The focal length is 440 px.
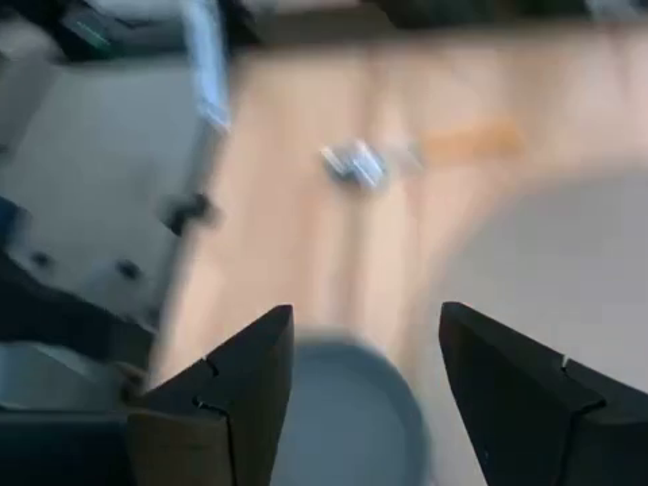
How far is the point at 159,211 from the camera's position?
469mm

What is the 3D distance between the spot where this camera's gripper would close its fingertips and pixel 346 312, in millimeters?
273

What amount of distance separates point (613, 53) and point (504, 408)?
0.489 meters

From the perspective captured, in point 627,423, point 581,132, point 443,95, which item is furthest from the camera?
point 443,95

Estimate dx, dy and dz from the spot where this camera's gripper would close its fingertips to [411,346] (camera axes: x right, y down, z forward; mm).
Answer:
(60, 65, 245)

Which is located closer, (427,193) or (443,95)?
(427,193)

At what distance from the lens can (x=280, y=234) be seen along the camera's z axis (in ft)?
1.393

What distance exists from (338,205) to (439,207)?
3.76 inches

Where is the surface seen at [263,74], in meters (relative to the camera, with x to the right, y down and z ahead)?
(-0.072, -0.201, 0.520)

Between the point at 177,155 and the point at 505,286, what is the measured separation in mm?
371

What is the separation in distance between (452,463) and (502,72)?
14.74 inches

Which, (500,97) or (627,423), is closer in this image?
(627,423)

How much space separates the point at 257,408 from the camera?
0.071 m

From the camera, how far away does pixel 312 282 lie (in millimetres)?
396

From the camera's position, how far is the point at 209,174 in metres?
0.474

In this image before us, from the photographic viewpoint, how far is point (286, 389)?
9.6 centimetres

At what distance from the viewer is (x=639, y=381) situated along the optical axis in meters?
0.310

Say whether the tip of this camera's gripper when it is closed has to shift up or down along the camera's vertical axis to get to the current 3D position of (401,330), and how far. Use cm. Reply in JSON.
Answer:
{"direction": "down", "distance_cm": 5.3}

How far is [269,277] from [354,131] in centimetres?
17.7

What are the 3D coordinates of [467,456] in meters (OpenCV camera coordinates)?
(0.105, 0.156, 0.314)

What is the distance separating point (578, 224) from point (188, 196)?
14.75 inches

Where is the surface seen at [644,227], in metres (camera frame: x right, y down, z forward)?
(0.264, -0.013, 0.354)

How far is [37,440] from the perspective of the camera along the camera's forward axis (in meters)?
0.035

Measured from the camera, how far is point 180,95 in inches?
21.11

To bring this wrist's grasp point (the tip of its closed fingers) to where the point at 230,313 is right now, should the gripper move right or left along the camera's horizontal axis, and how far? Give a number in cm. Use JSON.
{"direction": "left", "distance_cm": 9.7}

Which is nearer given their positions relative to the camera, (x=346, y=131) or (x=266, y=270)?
(x=266, y=270)

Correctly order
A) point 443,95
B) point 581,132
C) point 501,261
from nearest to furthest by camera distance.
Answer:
1. point 501,261
2. point 581,132
3. point 443,95
